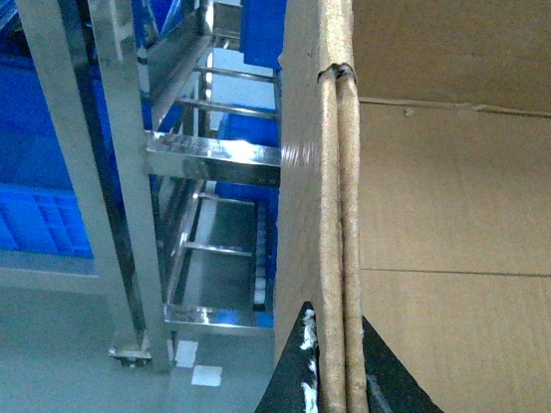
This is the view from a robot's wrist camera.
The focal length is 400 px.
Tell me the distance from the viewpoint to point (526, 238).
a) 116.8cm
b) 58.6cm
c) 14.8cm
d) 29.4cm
d)
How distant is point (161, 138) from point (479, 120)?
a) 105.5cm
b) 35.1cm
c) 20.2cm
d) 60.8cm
b)
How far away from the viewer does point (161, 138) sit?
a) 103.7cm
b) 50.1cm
b)
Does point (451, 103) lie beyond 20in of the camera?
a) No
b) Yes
a)
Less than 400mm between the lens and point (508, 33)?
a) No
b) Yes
b)
